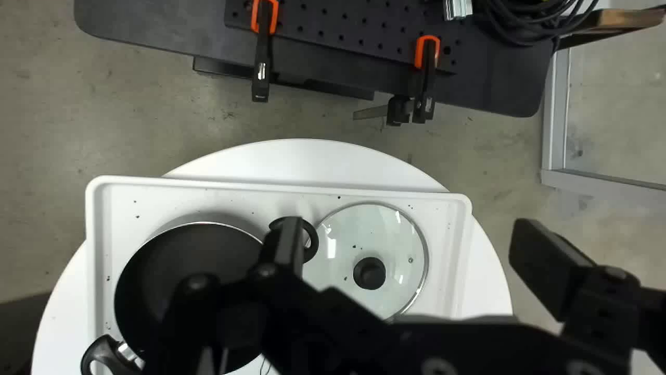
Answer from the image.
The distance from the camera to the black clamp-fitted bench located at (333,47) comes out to 48 cm.
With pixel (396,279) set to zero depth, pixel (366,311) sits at -63 cm.
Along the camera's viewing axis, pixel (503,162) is 171 cm out.
